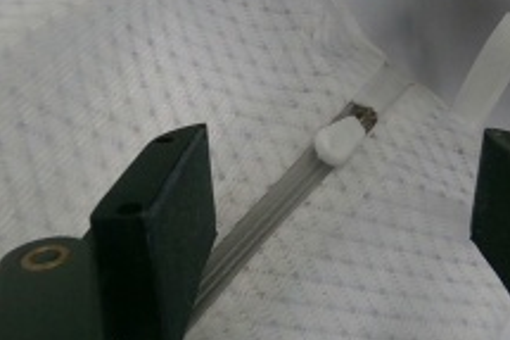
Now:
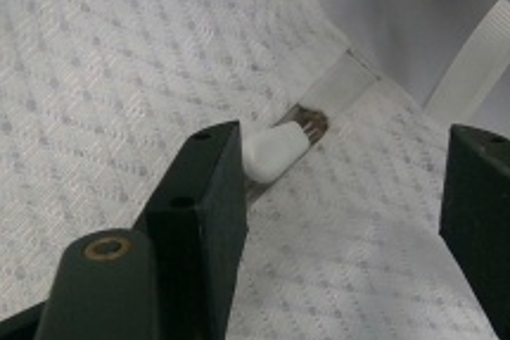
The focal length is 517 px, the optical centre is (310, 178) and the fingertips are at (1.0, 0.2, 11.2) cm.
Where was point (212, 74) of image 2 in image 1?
[283, 82]
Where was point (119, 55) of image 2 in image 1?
[211, 71]
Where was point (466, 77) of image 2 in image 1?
[483, 80]
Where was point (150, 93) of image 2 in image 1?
[236, 98]
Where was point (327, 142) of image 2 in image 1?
[378, 131]
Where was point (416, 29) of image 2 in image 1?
[443, 43]
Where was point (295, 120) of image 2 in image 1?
[352, 114]
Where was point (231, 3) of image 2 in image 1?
[294, 27]
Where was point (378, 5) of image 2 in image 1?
[410, 26]
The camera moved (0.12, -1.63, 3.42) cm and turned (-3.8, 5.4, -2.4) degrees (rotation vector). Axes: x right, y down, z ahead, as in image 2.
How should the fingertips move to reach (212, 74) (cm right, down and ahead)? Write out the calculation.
Same point in image 1: (283, 82)
Lens distortion: small
With the camera's turn undone = (283, 82) rotated by (3.8, -5.4, 2.4) degrees = (238, 43)
Parallax in y = 43 − 74 = -31 px
Pixels from centre = 43 − 178 = -135 px
Depth = (focal length × move down − pixels from centre × move ahead) / parallax = (517 × (-1.63) − (-135) × 3.42) / (-31) = (-842.71 − (-461.7)) / (-31) = -381.01 / (-31) = 12.3 cm
Right of the camera = (x − centre x) × depth / focal length = (212 − 310) × 12.3 / 517 = -2.3 cm
Down from the camera = (y − centre y) × depth / focal length = (74 − 178) × 12.3 / 517 = -2.5 cm
Offset = (right, down, depth) − fingertips = (-2.3, -2.5, 12.3) − (1.0, 0.2, 11.2) = (-3.3, -2.7, 1.1) cm
Would the fingertips close on that exact spot? no
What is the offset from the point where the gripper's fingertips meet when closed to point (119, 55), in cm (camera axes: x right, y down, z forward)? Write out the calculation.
Same point in image 1: (211, 71)
Lens distortion: small
With the camera's turn undone = (211, 71) rotated by (3.8, -5.4, 2.4) degrees = (163, 26)
Parallax in x = 163 − 119 = 44 px
Pixels from centre = 163 − 310 = -147 px
Depth = (focal length × move right − pixels from centre × move ahead) / parallax = (517 × 0.12 − (-147) × 3.42) / 44 = (62.04 − (-502.74)) / 44 = 564.78 / 44 = 12.8 cm
Right of the camera = (x − centre x) × depth / focal length = (119 − 310) × 12.8 / 517 = -4.7 cm
Down from the camera = (y − centre y) × depth / focal length = (55 − 178) × 12.8 / 517 = -3.0 cm
Offset = (right, down, depth) − fingertips = (-4.7, -3.0, 12.8) − (1.0, 0.2, 11.2) = (-5.7, -3.2, 1.6) cm
Would the fingertips close on that exact spot? no
